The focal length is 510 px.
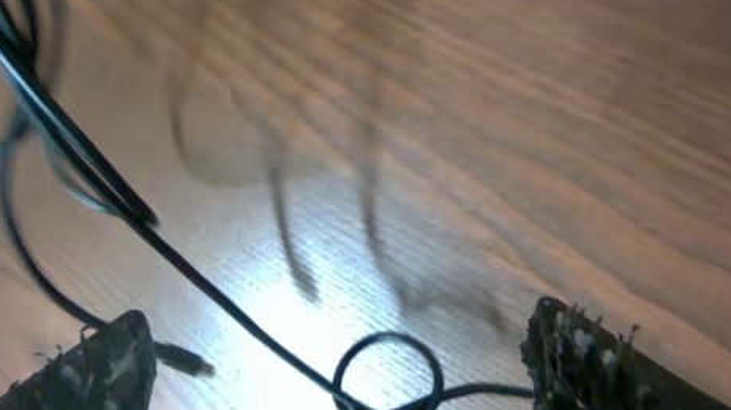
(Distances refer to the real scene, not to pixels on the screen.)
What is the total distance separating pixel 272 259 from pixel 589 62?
190 mm

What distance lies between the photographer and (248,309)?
0.296 meters

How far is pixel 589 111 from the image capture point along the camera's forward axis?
23.9 cm

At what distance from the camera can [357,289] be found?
0.276 m

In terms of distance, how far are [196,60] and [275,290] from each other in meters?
0.144

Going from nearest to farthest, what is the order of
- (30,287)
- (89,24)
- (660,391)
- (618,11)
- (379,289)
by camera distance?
(660,391) < (618,11) < (379,289) < (89,24) < (30,287)

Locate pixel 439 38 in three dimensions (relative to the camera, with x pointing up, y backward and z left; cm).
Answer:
(8.4, -25.5, -3.7)

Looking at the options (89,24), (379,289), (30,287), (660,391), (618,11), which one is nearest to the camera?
(660,391)

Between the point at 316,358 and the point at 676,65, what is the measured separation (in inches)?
8.86

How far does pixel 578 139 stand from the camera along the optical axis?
9.49 inches

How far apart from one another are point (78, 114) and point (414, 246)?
238 millimetres

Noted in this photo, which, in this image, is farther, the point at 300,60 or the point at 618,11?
the point at 300,60

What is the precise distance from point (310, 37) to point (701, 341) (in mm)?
233

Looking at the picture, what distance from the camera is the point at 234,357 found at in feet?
0.987

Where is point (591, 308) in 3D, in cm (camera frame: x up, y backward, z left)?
(-4.7, -24.5, -10.2)

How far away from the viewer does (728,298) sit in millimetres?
229

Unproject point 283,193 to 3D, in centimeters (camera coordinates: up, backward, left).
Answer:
(0.7, -28.5, 4.6)

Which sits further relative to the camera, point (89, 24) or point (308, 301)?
point (89, 24)

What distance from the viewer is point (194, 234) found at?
0.303 metres

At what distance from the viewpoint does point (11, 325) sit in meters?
0.354

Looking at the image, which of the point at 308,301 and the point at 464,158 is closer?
the point at 464,158

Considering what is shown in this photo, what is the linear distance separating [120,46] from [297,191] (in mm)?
154

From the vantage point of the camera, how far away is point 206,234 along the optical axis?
301 mm
